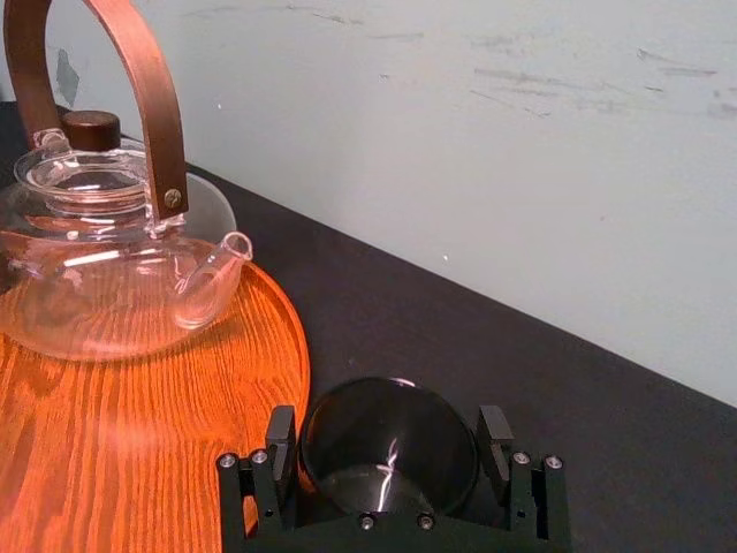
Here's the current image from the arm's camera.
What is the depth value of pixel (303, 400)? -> 24.9cm, roughly.
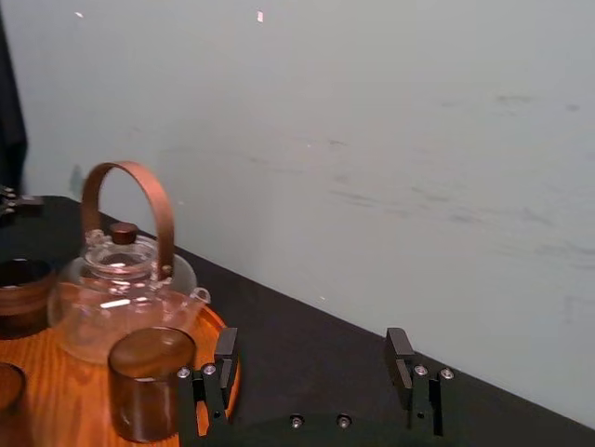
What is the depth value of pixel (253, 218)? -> 55.5cm, roughly.
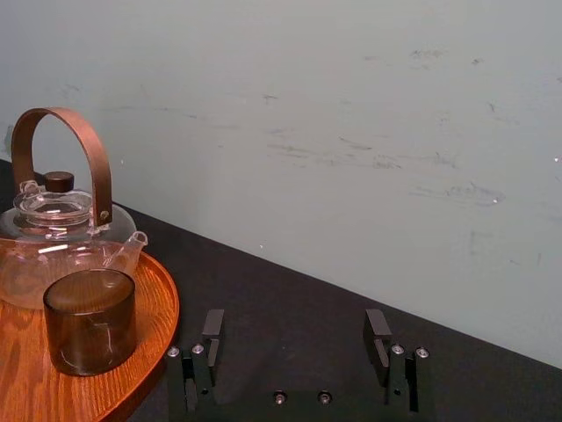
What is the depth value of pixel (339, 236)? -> 45.3cm, roughly.
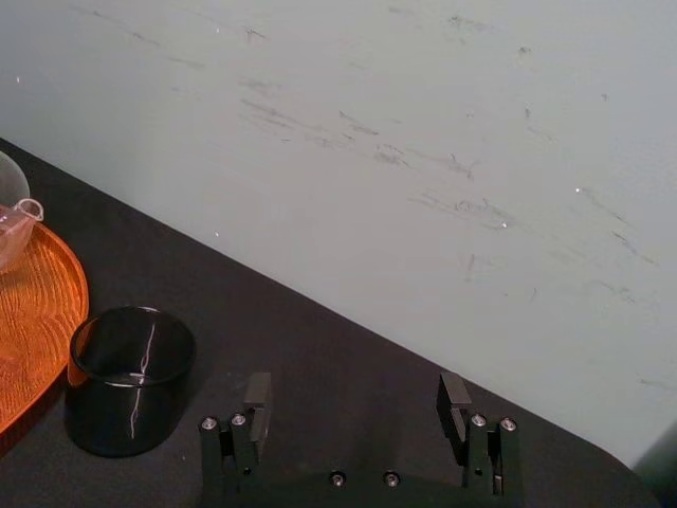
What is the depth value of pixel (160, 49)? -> 41.7cm, roughly.
